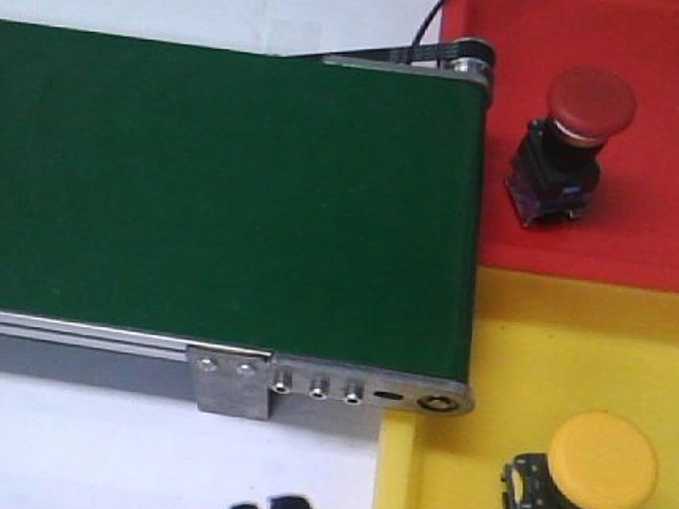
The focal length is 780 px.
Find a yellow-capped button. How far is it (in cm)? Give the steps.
Pixel: (602, 462)
Endpoints: (565, 494), (639, 432)
Apparent span = √((639 − 565)² + (494 − 432)²) = 97 px
Physical span ≈ 3.6 cm
Depth = focal length × physical span / apparent span = 780 × 3.6 / 97 = 28.9 cm
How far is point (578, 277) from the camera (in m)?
0.361
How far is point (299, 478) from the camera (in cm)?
35.5
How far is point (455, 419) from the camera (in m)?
0.365
